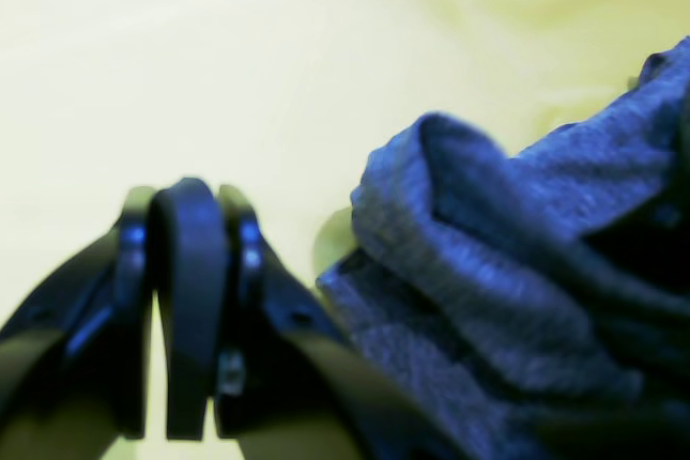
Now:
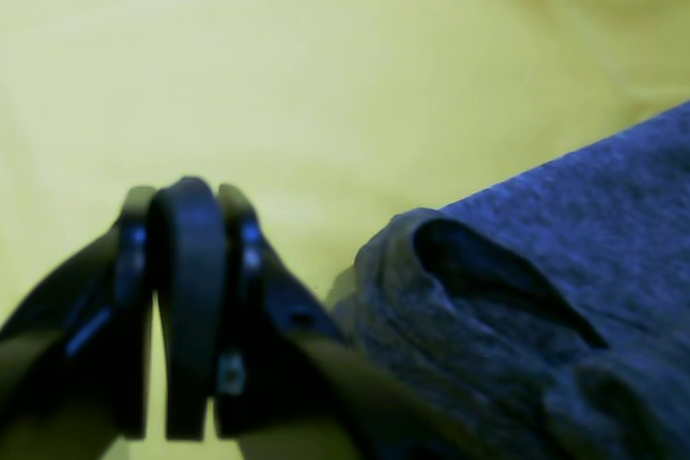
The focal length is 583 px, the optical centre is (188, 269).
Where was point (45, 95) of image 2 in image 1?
out of view
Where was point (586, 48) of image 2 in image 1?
[500, 55]
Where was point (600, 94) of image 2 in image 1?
[515, 100]
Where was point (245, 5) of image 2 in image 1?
[161, 33]
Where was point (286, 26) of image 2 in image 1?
[202, 51]
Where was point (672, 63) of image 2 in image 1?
[584, 64]
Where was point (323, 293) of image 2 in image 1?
hidden
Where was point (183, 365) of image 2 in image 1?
on the gripper
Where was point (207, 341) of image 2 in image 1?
on the gripper
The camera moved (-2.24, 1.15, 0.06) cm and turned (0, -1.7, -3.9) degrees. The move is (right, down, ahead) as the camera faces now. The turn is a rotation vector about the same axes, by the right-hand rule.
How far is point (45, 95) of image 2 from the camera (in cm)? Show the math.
In image 1: out of view, so can't triangulate
Estimated depth ≈ 23.8 cm
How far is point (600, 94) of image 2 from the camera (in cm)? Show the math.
In image 1: (515, 100)
Lens distortion: small
Without the rotation = (515, 100) rotated by (0, 1.7, 3.9) degrees = (549, 121)
Parallax in x = 549 - 600 = -51 px
Pixels from centre = 549 - 188 = 361 px
Depth = (focal length × move right - pixels from centre × move ahead) / parallax = (583 × (-2.24) - 361 × 0.06) / (-51) = (-1305.92 - 21.66) / (-51) = -1327.58 / (-51) = 26.0 cm
